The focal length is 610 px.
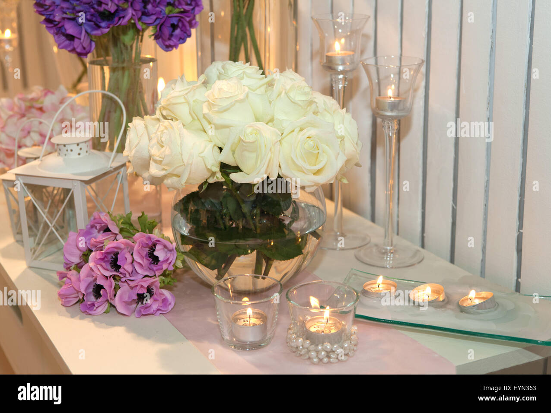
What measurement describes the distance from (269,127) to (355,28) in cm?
36

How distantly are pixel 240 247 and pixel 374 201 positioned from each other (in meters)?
0.46

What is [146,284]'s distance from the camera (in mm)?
780

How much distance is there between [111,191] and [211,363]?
47 cm

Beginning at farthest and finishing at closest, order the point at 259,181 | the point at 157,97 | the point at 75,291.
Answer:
the point at 157,97 > the point at 75,291 > the point at 259,181

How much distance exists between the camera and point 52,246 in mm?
986

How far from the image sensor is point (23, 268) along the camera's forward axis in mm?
958

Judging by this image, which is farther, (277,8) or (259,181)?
(277,8)

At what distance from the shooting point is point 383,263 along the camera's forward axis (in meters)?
0.96

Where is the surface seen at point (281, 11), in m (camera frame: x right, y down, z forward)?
(0.01, -0.36, 1.10)

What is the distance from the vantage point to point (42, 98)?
1286 mm

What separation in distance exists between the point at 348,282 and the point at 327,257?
157mm

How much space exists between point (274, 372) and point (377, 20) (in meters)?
0.64

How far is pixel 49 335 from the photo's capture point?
753 mm

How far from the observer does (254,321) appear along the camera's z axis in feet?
2.34

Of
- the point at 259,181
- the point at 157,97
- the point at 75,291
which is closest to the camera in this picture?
the point at 259,181

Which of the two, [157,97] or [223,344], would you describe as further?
[157,97]

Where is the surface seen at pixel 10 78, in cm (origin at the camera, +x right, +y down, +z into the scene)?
(-75, -36, 171)

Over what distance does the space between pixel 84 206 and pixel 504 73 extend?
0.62 m

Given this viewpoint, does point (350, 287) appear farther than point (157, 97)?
No

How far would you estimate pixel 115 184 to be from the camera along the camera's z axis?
103 cm

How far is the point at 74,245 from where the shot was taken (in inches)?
32.6

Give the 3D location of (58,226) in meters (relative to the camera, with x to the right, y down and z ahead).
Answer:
(-0.35, 0.03, 0.99)
